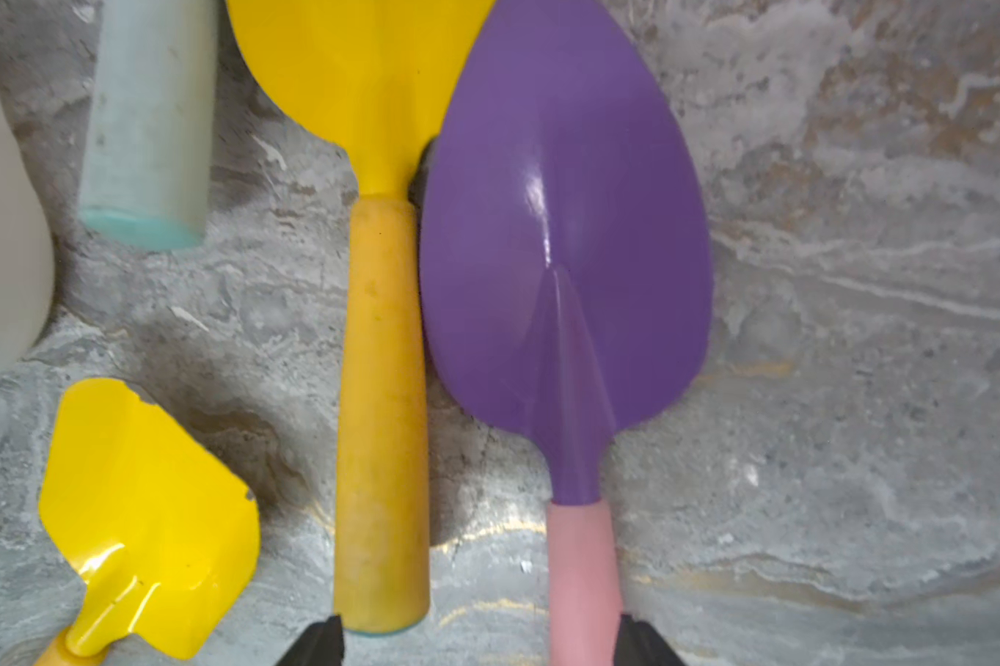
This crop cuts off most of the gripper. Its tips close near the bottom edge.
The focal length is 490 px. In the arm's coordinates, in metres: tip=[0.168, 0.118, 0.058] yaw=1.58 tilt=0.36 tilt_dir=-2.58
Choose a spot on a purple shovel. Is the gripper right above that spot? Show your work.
Purple shovel: at (561, 201)
Spot straight below the gripper: (521, 520)
Error right in the image ≈ 0.010 m
Error up in the image ≈ 0.084 m
Image right, in the arm's axes = (cos(yaw), sin(yaw)) = (cos(1.58), sin(1.58)) = (-0.009, 1.000)
Image up, in the arm's axes = (-sin(yaw), cos(yaw)) = (-1.000, -0.009)
Move = error right × image right + error up × image up = 0.010 × (-0.009, 1.000) + 0.084 × (-1.000, -0.009) = (-0.084, 0.009) m
Target = tip + move = (0.168, 0.118) + (-0.084, 0.009) = (0.084, 0.127) m
Length of the move = √((-0.084)² + 0.009²) = 0.084 m
Lined up (within 0.02 m)? 0.084 ≥ 0.02, so no
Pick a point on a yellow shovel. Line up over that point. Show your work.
Yellow shovel: at (378, 390)
Spot straight below the gripper: (521, 520)
Error right in the image ≈ -0.034 m
Error up in the image ≈ 0.040 m
Image right, in the arm's axes = (cos(yaw), sin(yaw)) = (cos(1.58), sin(1.58)) = (-0.009, 1.000)
Image up, in the arm's axes = (-sin(yaw), cos(yaw)) = (-1.000, -0.009)
Move = error right × image right + error up × image up = -0.034 × (-0.009, 1.000) + 0.040 × (-1.000, -0.009) = (-0.040, -0.034) m
Target = tip + move = (0.168, 0.118) + (-0.040, -0.034) = (0.128, 0.084) m
Length of the move = √((-0.040)² + (-0.034)²) = 0.052 m
Lined up already (within 0.02 m)? 0.052 ≥ 0.02, so no
